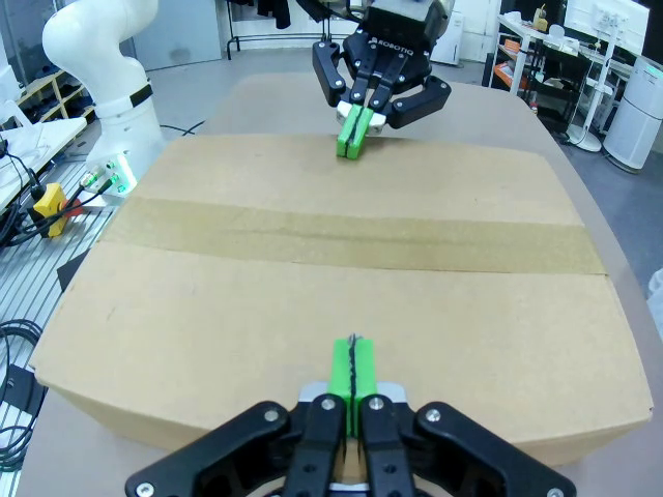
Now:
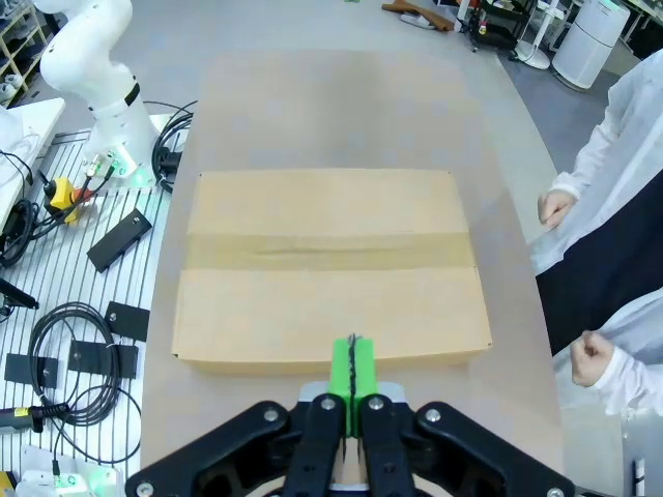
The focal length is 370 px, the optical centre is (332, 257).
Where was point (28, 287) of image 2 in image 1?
out of view
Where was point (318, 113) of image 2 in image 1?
hidden
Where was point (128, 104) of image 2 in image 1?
[134, 104]
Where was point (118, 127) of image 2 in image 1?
[121, 132]
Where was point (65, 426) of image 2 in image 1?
out of view
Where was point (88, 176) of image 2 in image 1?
[81, 185]
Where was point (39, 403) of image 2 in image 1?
out of view
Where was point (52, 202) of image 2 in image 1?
[35, 206]
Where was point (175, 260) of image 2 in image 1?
hidden
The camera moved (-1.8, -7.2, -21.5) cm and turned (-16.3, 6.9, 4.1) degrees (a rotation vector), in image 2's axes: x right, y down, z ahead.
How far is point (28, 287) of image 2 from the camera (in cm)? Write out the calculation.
Match in image 1: out of view, so can't triangulate
Estimated depth ≈ 62.5 cm
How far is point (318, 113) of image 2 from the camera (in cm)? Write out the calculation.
Match in image 1: hidden, so can't triangulate
Estimated depth ≈ 67.7 cm
